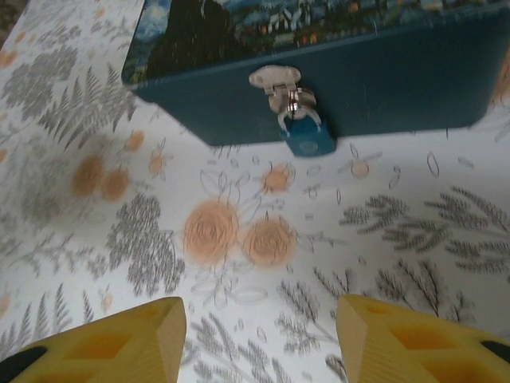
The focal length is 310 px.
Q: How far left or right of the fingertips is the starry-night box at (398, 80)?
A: It comes to 5.7 cm right.
